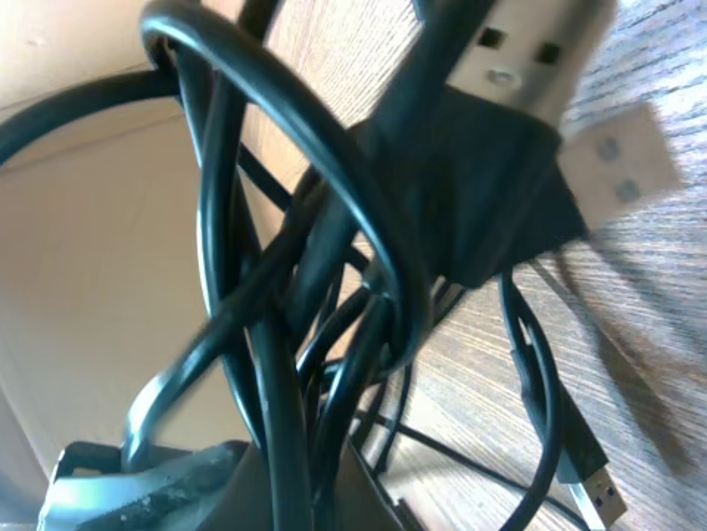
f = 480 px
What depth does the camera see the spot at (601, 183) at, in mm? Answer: 112 millimetres
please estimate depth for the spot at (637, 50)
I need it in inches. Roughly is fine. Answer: 4 inches
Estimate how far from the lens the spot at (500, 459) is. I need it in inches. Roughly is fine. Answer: 9 inches
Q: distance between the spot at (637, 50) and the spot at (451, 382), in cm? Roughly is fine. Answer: 20 centimetres
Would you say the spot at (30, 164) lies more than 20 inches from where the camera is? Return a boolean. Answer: true
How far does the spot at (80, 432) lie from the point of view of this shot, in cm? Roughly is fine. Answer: 88 centimetres
